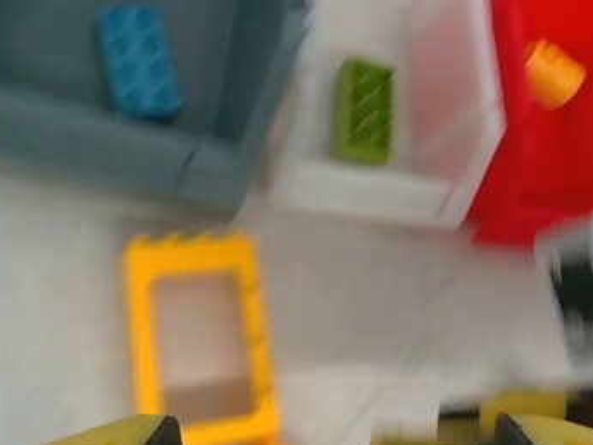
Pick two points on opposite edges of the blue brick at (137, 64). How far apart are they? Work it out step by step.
Real size: about 3.6 cm
Edges: (106, 73), (171, 56)
Apparent size = sqrt((171 - 106)^2 + (73 - 56)^2) = 67 px
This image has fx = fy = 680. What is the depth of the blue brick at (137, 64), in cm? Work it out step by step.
Depth = focal length * real size / apparent size = 680 * 3.6 / 67 = 36.5 cm
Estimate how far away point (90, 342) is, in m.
0.327
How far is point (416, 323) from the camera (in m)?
0.403
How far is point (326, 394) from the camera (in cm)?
36.6
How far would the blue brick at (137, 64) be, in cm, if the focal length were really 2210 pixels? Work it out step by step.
Depth = focal length * real size / apparent size = 2210 * 3.6 / 67 = 118.7 cm
